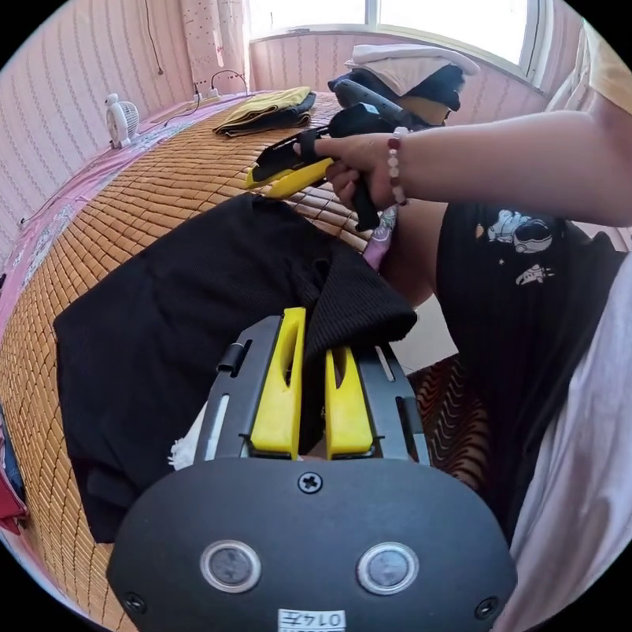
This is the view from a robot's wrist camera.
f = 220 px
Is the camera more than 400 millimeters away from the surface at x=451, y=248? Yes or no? no
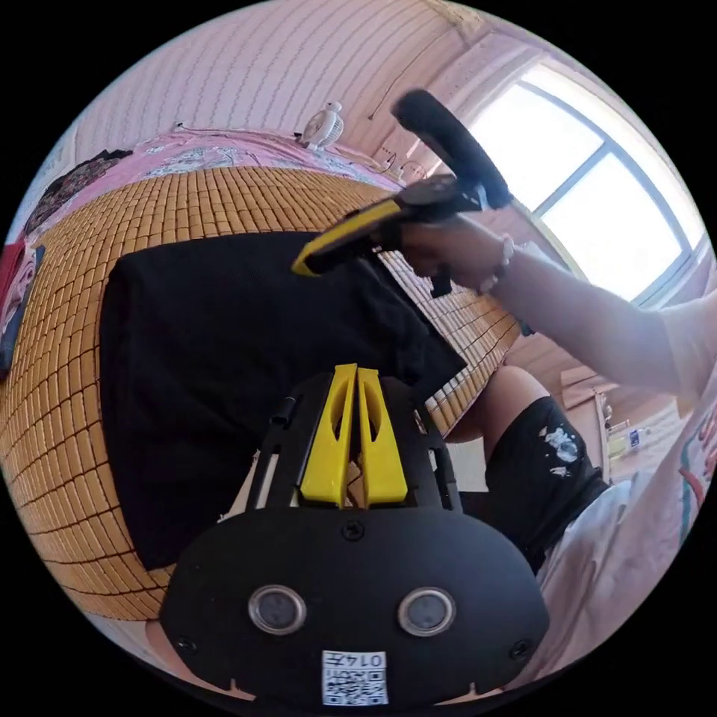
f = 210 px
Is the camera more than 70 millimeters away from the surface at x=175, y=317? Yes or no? yes
